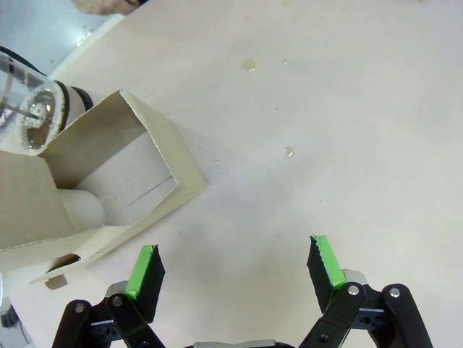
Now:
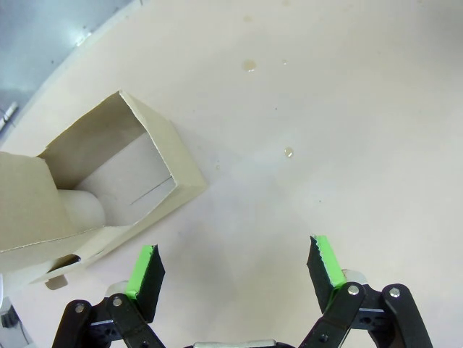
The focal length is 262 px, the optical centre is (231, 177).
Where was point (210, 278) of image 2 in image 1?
[210, 277]
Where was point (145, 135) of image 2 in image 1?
[145, 134]
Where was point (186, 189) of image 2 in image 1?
[186, 188]
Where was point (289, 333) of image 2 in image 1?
[288, 333]
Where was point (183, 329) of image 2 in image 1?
[183, 329]
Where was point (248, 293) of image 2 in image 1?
[248, 293]
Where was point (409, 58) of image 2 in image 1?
[410, 58]
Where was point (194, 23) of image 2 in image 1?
[195, 23]
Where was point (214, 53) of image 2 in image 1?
[214, 52]
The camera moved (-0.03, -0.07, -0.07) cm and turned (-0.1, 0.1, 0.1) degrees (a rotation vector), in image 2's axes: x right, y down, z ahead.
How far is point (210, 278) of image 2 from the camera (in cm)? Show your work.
Same point in image 1: (210, 277)
Lens distortion: too large to triangulate
Estimated depth ≈ 23.9 cm
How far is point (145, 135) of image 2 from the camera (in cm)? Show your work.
Same point in image 1: (145, 134)
Lens distortion: small
With the camera's turn undone = (145, 134) rotated by (0.1, -0.1, -0.1) degrees = (144, 134)
Parallax in x = 144 − 145 = -1 px, too small to triangulate
Estimated depth ≈ 25.8 cm
